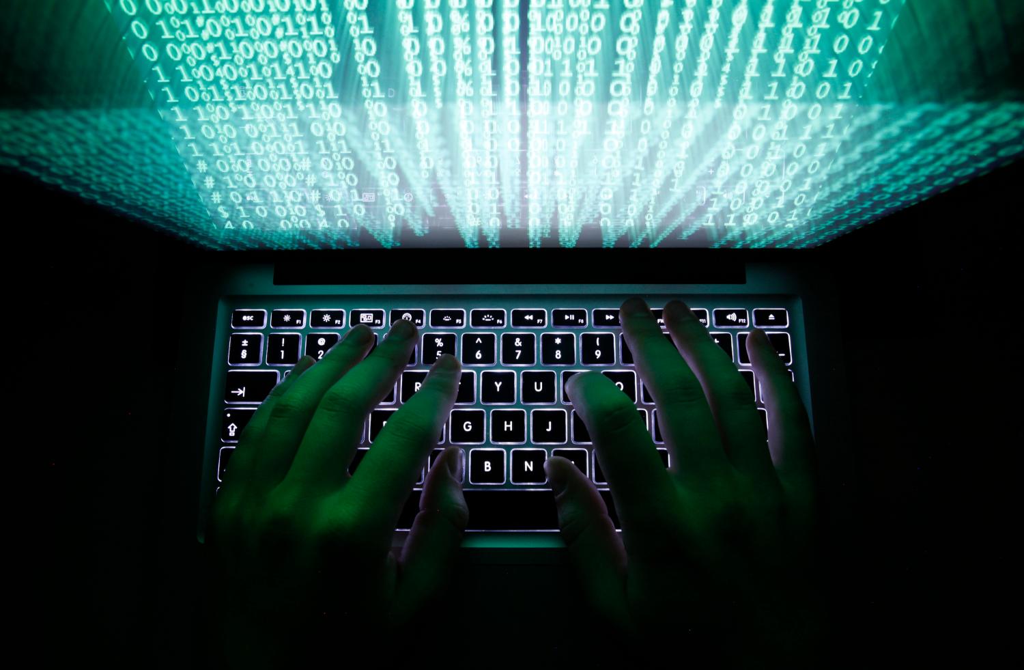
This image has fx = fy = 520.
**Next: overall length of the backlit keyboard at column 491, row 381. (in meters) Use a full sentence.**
The true length of the backlit keyboard at column 491, row 381, not its pixel size, is 0.277 m.

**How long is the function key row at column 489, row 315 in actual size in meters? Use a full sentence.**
The actual length of the function key row at column 489, row 315 is close to 0.270 m.

